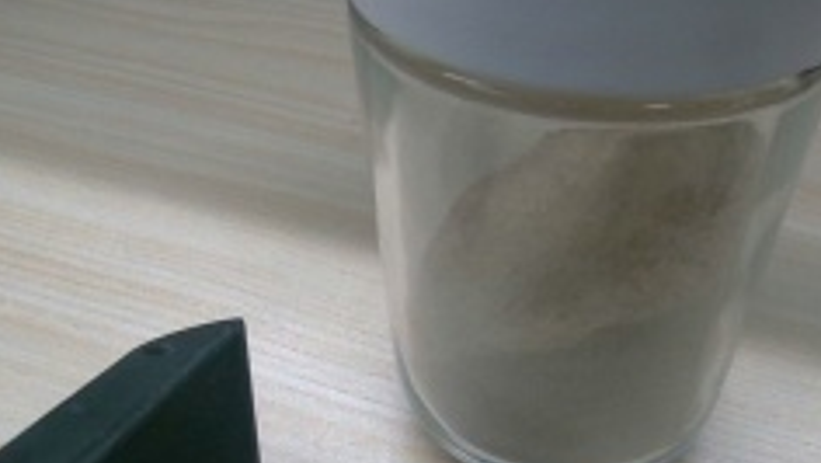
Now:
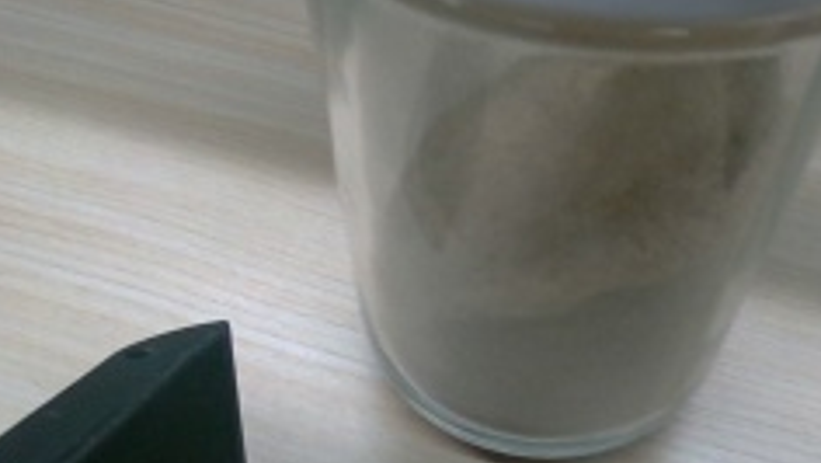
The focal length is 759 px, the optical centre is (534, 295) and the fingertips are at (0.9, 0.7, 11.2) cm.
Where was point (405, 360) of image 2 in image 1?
[434, 399]
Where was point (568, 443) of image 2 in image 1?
out of view
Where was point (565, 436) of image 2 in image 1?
out of view
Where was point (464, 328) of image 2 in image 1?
[485, 363]
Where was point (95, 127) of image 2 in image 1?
[165, 201]
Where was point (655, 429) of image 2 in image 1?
out of view
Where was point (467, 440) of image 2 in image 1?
out of view
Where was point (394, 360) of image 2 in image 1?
[425, 400]
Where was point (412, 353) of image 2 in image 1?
[440, 391]
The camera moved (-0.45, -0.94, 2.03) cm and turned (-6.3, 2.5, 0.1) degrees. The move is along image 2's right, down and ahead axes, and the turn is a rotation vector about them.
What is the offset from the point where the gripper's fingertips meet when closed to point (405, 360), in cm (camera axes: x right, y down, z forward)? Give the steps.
In image 1: (434, 399)
Lens distortion: small
Without the rotation = (434, 399) rotated by (6.3, -2.5, -0.1) degrees = (401, 316)
Shift in y = 316 - 360 = -44 px
Pixels from centre = 316 - 295 = 21 px
Depth = (focal length * move down - pixels from centre * move ahead) / shift = (759 * (-0.94) - 21 * 2.03) / (-44) = (-713.46 - 42.63) / (-44) = -756.09 / (-44) = 17.2 cm
Right of the camera = (x - centre x) * depth / focal length = (405 - 534) * 17.2 / 759 = -2.9 cm
Down from the camera = (y - centre y) * depth / focal length = (360 - 295) * 17.2 / 759 = 1.5 cm
From the fingertips = (right, down, depth) - fingertips = (-2.9, 1.5, 17.2) - (0.9, 0.7, 11.2) = (-3.8, 0.8, 6.0) cm
Between the fingers? no
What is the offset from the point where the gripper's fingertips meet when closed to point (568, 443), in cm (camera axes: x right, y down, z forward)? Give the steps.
In image 1: out of view, so can't triangulate
Depth ~ 17.9 cm
Right of the camera = (x - centre x) * depth / focal length = (568 - 534) * 17.9 / 759 = 0.8 cm
Down from the camera = (y - centre y) * depth / focal length = (443 - 295) * 17.9 / 759 = 3.5 cm
From the fingertips = (right, down, depth) - fingertips = (0.8, 3.5, 17.9) - (0.9, 0.7, 11.2) = (-0.1, 2.8, 6.7) cm
Between the fingers? no
